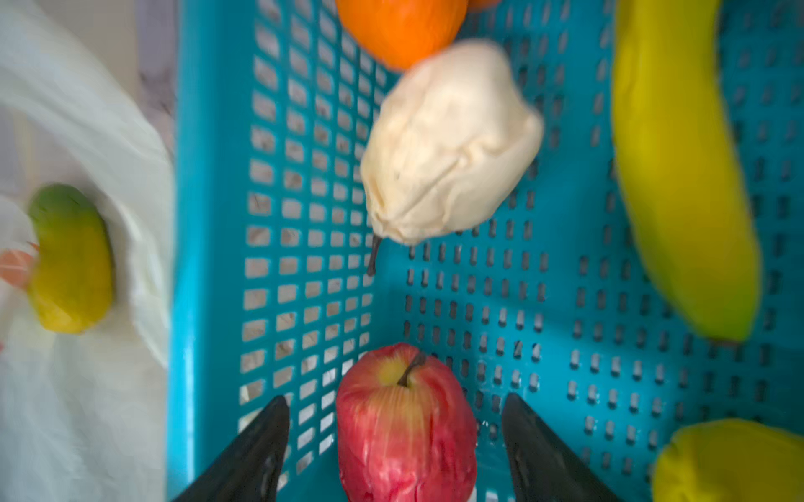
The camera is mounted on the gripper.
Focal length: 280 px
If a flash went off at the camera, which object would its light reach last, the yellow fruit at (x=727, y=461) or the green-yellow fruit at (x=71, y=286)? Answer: the green-yellow fruit
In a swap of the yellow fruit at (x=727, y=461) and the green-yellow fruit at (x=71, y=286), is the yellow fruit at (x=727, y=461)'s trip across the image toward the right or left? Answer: left
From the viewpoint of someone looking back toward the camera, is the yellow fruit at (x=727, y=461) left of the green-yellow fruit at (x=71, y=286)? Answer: yes
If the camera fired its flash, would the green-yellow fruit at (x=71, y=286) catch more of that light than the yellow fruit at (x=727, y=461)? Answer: no
